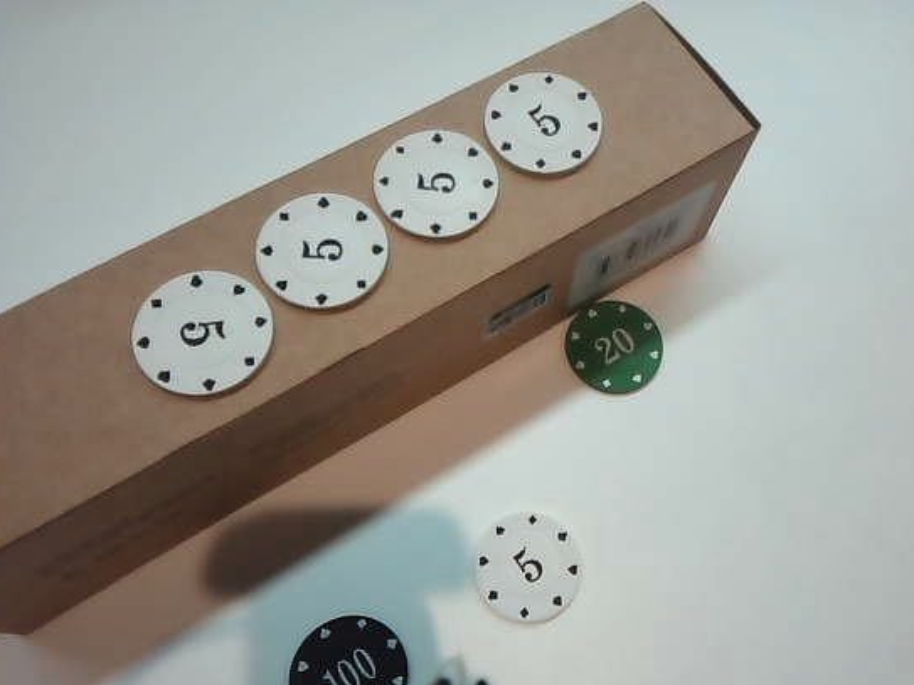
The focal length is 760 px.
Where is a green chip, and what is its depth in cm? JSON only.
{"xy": [616, 347], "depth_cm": 30.0}
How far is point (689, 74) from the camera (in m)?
0.261
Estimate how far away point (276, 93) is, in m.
0.325
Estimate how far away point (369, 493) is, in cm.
27.7
